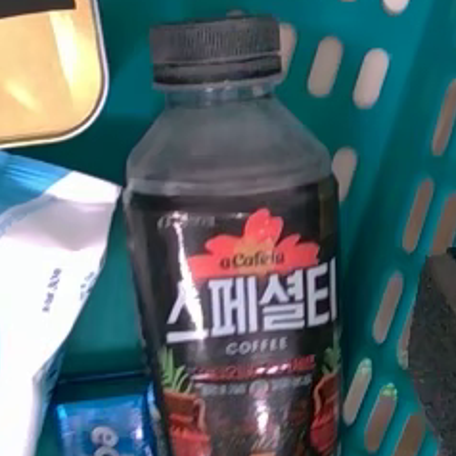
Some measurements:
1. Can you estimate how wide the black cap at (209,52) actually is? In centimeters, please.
1.8 cm.
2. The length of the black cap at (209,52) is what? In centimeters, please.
3.8 cm.
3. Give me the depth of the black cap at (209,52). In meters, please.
0.215 m.
